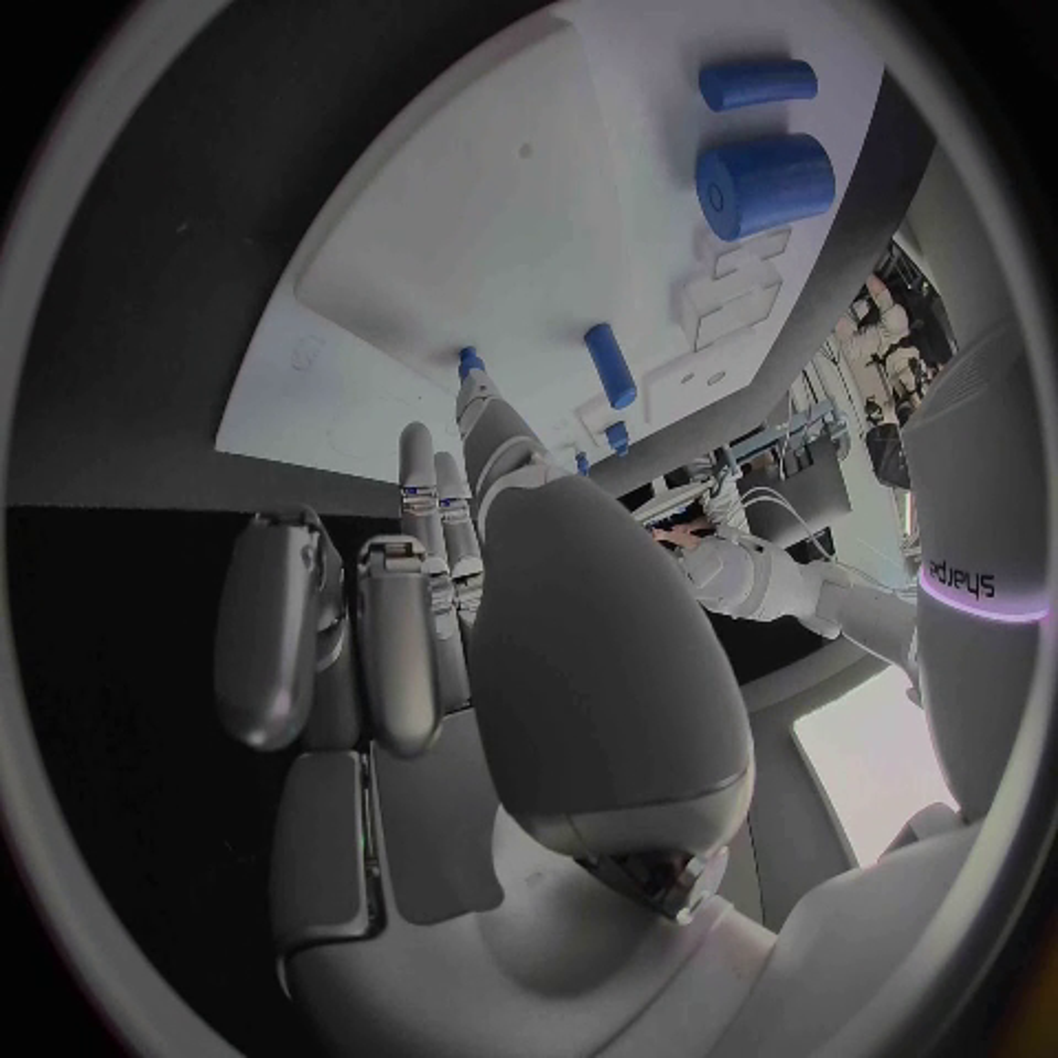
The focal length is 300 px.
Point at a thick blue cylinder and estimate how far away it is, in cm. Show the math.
Pixel: (616, 375)
Edges: (595, 325), (627, 405)
Size in the image = sqrt((627 - 595)^2 + (405 - 325)^2) = 86 px
Physical size: about 4.2 cm
Distance from the camera = focal length * physical size / size in the image = 300 * 4.2 / 86 = 14.7 cm
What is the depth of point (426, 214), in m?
0.076
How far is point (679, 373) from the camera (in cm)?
23.5
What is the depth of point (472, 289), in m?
0.110
